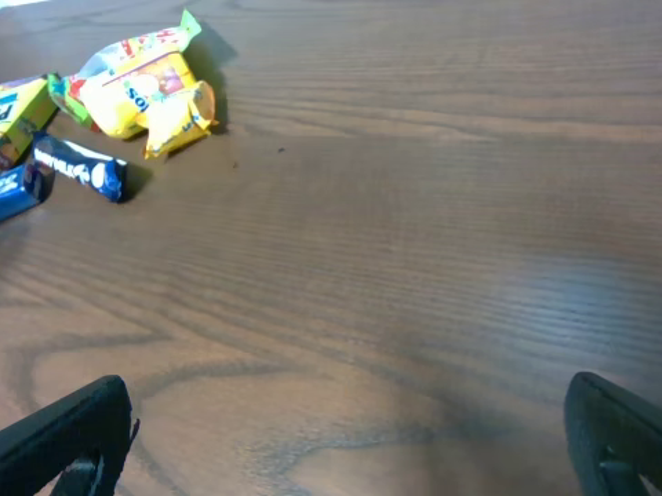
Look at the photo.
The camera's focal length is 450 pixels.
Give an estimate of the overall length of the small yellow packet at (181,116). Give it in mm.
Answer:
Maybe 59 mm.
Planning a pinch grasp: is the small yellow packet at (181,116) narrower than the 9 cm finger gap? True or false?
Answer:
True.
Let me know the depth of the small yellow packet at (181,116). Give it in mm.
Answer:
Somewhere near 363 mm.
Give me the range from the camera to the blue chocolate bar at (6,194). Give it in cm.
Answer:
Approximately 37.6 cm.
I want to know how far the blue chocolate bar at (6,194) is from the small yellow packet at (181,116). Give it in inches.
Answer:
About 6.6 in apart.
